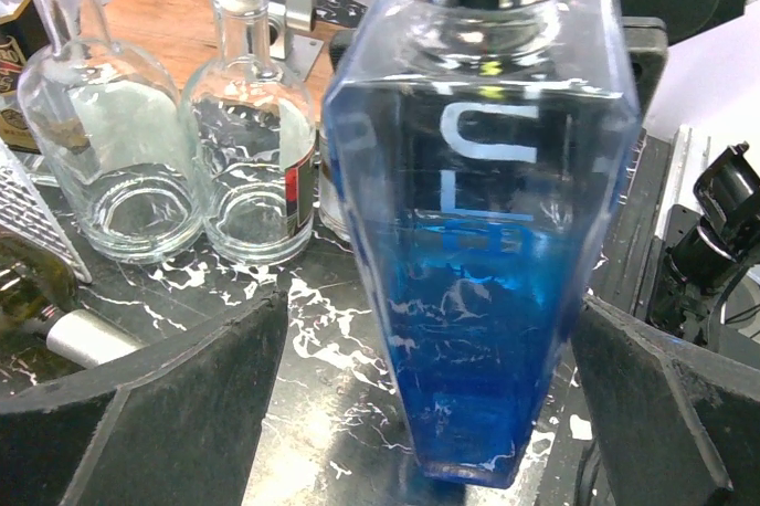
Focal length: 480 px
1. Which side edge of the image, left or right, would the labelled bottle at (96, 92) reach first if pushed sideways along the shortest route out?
Left
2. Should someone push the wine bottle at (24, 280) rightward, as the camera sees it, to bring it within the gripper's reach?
Yes
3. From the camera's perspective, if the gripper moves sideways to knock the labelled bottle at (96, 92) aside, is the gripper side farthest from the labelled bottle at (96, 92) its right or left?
Right
